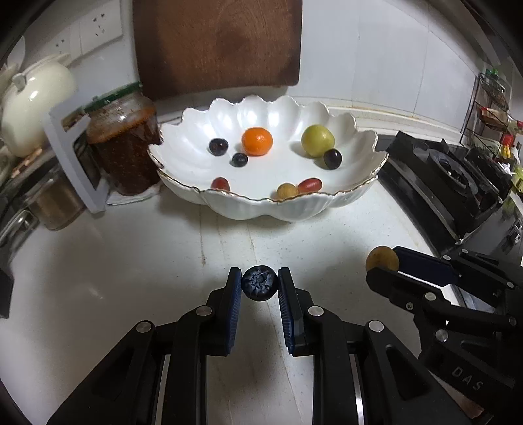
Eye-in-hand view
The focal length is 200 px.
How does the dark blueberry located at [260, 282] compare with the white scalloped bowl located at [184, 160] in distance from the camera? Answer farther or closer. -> closer
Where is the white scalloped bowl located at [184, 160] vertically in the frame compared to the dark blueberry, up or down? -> up
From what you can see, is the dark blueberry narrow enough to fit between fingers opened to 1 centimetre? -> no
